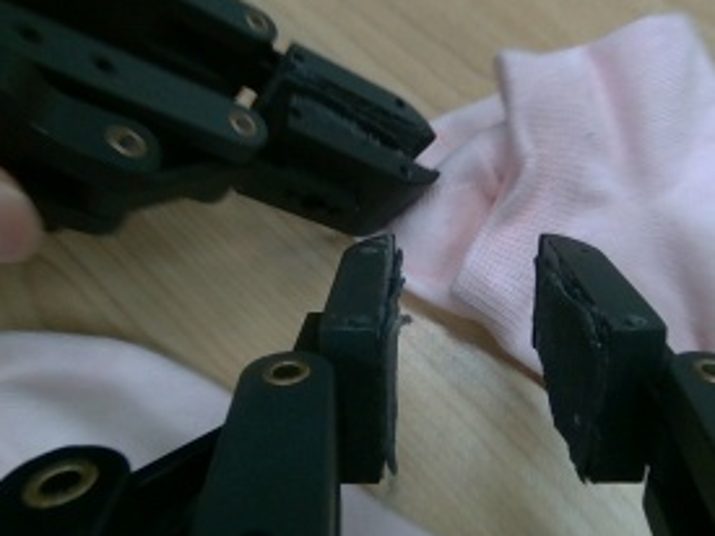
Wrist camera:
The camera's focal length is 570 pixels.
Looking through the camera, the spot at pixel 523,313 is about 11 cm away.
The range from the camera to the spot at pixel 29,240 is 8 cm.
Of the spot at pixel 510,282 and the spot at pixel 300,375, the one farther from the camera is the spot at pixel 510,282.
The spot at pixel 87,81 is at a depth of 9 cm.
